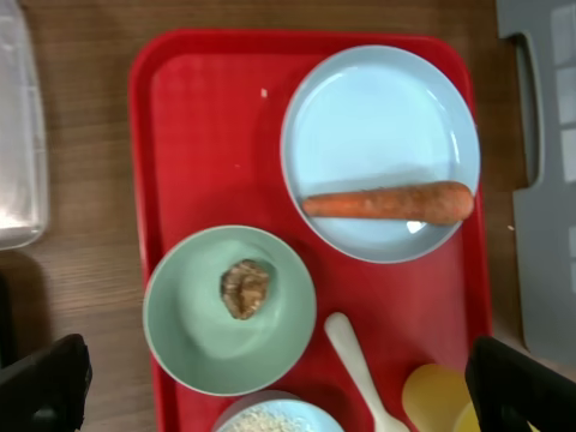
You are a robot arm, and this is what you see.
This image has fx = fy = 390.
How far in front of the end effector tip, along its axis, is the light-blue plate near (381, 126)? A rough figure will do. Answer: Roughly 28 cm ahead of the tips.
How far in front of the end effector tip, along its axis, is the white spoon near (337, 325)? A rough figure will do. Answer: Roughly 18 cm ahead of the tips.
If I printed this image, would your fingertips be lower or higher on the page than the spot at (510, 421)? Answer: The fingertips are higher in the image.
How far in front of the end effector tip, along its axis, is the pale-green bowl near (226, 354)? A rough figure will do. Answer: Roughly 15 cm ahead of the tips.
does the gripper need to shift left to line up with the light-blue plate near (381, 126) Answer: No.
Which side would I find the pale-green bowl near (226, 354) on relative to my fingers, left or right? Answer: Left, no doubt.
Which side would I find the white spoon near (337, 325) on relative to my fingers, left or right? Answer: Right, I think.
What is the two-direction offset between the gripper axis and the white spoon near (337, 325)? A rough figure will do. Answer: Go 5 cm to the right and 15 cm down.
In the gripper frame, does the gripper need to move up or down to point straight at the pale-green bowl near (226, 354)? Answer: It's down in the gripper's frame.
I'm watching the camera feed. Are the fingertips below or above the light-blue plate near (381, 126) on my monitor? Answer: The fingertips appear below the light-blue plate near (381, 126) in the 2D image.
